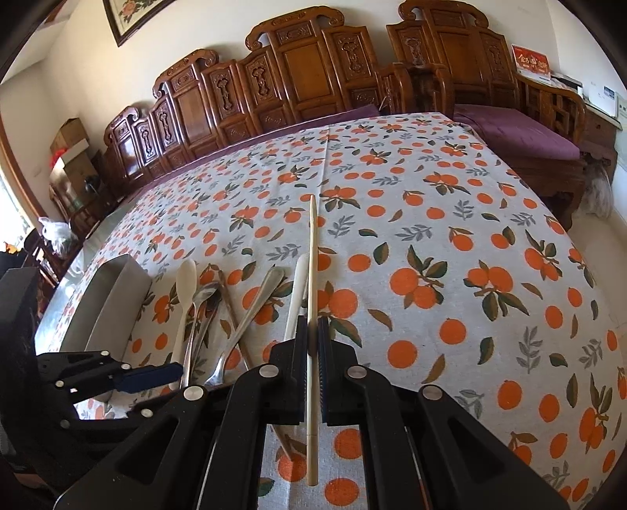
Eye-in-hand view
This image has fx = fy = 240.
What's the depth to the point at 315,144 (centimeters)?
46.1 cm

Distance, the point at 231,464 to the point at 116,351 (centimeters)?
28.6 cm

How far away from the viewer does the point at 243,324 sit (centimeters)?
20.6 cm

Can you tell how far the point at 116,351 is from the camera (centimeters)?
21.1 cm

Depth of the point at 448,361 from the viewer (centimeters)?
13.7 cm

